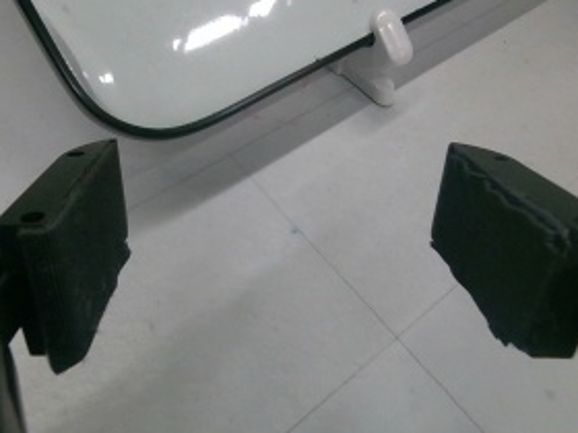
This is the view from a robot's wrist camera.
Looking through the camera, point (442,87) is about 8.4 in away.
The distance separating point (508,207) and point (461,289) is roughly 3.2 in.
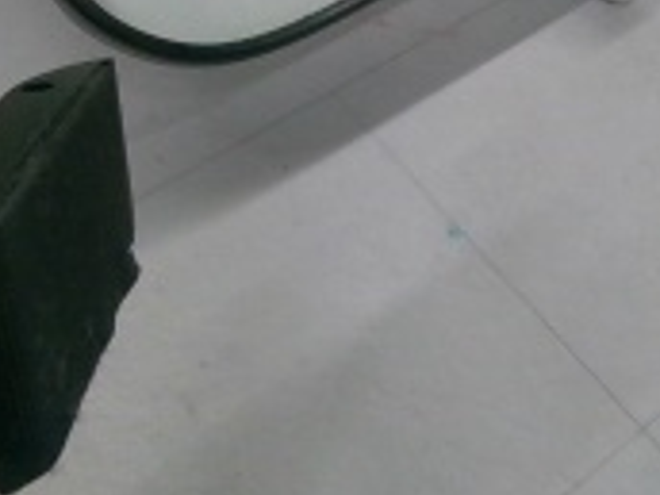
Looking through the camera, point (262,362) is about 5.9 in away.
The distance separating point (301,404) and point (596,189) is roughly 2.9 in.
